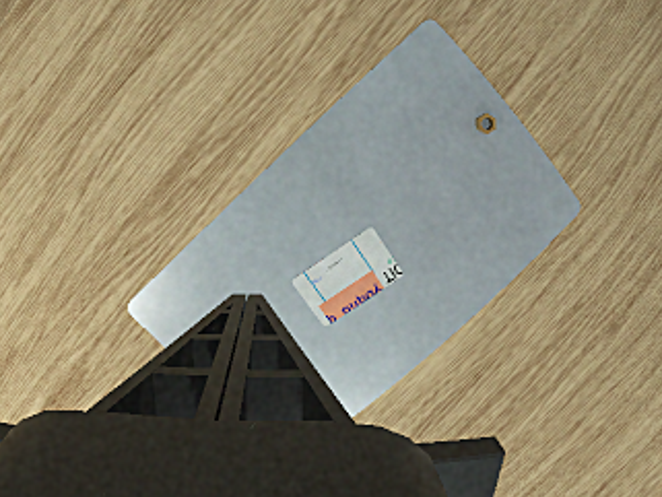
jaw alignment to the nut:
right by 7.7 in; up by 2.8 in
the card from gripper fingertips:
11.5 in
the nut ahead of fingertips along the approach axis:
10.4 in
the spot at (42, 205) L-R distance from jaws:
left by 8.4 in
